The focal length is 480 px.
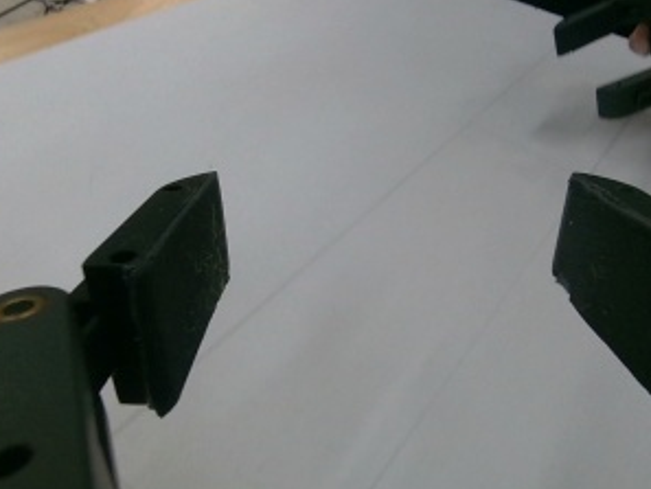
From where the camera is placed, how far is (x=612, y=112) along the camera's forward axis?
0.276 m

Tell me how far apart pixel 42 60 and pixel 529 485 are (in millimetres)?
431

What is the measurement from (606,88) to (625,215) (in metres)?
0.235

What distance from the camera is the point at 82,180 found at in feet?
0.957

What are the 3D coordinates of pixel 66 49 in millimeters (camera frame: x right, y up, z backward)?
(-206, 157, -396)

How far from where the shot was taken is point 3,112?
13.14 inches

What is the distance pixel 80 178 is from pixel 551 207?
0.289 meters

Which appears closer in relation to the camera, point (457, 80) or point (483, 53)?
point (457, 80)

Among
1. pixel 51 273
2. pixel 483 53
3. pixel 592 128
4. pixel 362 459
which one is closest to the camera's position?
pixel 362 459

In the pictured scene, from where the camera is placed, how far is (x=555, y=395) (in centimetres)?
20.8

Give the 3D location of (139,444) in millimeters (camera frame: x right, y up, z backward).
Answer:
(-73, -78, -192)

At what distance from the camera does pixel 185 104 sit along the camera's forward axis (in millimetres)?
349

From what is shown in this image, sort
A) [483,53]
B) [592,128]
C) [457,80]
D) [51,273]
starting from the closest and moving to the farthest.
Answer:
[51,273], [592,128], [457,80], [483,53]

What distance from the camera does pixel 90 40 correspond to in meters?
0.407

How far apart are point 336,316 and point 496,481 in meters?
0.099

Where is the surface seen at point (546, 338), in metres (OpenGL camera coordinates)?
(0.110, -0.047, -0.228)

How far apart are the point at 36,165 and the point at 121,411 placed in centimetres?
17.7

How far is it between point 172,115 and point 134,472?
0.237 meters

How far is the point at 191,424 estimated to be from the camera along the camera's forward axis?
19.7 cm

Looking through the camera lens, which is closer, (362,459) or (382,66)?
(362,459)

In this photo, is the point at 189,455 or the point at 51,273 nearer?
the point at 189,455

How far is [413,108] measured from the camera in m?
0.360

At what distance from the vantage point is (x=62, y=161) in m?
0.303
